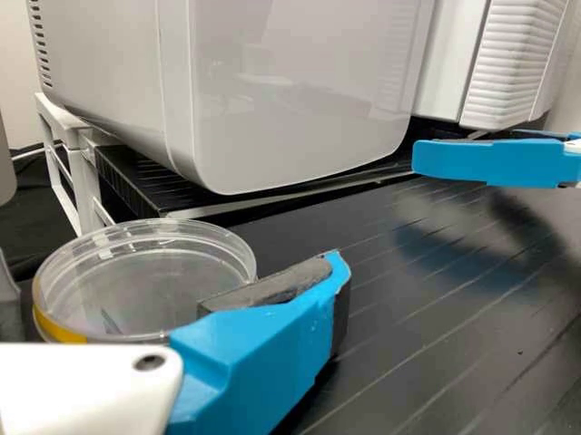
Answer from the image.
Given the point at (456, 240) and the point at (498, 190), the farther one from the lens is the point at (498, 190).
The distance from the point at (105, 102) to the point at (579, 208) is 406 mm.
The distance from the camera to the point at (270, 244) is 253 mm.
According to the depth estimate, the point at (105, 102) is 335 mm from the camera.
